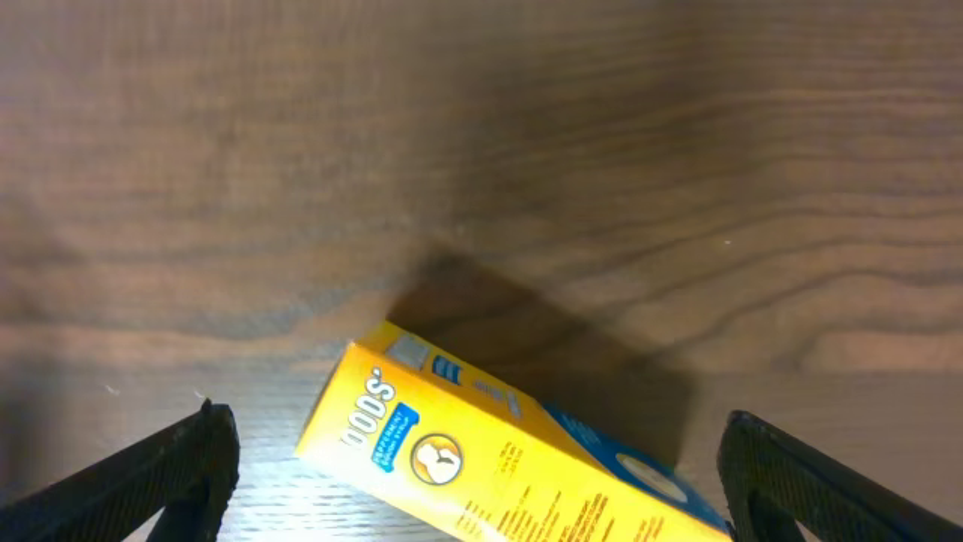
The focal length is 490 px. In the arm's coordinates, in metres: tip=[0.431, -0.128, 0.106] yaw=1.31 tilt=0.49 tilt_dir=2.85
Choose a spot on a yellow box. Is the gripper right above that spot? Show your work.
Yellow box: at (423, 431)
Going straight down, the gripper lands at: (473, 385)
Gap right in the picture ≈ -0.015 m
Gap up in the picture ≈ -0.012 m
Picture right, in the arm's axes = (cos(yaw), sin(yaw)) = (cos(1.31), sin(1.31)) = (0.258, 0.966)
Picture up, in the arm's axes = (-sin(yaw), cos(yaw)) = (-0.966, 0.258)
Move = gap right × picture right + gap up × picture up = -0.015 × (0.258, 0.966) + (-0.012) × (-0.966, 0.258) = (0.008, -0.018) m
Target = tip + move = (0.431, -0.128) + (0.008, -0.018) = (0.439, -0.146) m
Distance to move = √(0.008² + (-0.018)²) = 0.01970 m
Lined up (within 0.02 m)? 0.01970 < 0.02, so yes
